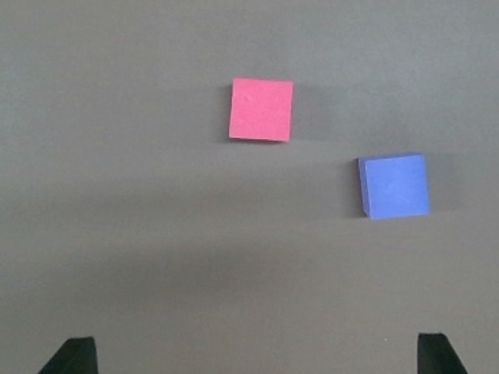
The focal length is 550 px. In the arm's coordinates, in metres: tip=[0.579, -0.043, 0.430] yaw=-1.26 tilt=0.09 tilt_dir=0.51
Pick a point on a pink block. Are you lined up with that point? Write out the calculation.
Pink block: at (260, 101)
Going straight down, the gripper lands at: (288, 189)
Offset right in the picture ≈ -0.024 m
Offset up in the picture ≈ 0.093 m
Picture right, in the arm's axes = (cos(yaw), sin(yaw)) = (cos(-1.26), sin(-1.26)) = (0.306, -0.952)
Picture up, in the arm's axes = (-sin(yaw), cos(yaw)) = (0.952, 0.306)
Move = offset right * picture right + offset up * picture up = -0.024 * (0.306, -0.952) + 0.093 * (0.952, 0.306) = (0.081, 0.051) m
Goal = tip + move = (0.579, -0.043) + (0.081, 0.051) = (0.660, 0.008) m
Length of the move = sqrt(0.081^2 + 0.051^2) = 0.096 m
Lined up (within 0.02 m)? 0.096 >= 0.02, so no
